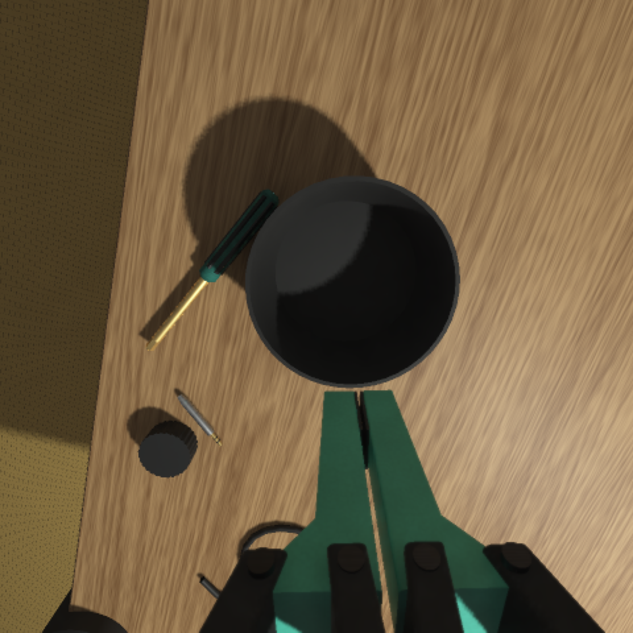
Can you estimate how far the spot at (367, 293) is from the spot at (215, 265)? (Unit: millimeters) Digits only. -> 112
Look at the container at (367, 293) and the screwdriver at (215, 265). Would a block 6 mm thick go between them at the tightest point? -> Yes.
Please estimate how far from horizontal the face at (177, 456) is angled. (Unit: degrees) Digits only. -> 0
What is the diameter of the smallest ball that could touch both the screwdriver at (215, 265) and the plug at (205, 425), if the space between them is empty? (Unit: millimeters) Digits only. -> 42
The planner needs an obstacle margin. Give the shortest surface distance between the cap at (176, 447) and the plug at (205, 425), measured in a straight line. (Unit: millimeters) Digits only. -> 10
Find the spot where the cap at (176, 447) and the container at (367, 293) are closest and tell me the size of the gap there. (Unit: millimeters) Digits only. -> 123
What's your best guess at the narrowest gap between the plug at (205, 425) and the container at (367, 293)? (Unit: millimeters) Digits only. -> 105
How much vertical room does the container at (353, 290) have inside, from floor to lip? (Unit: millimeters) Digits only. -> 60
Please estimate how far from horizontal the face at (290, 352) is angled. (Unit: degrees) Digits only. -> 86
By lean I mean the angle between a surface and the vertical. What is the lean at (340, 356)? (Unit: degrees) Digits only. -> 10
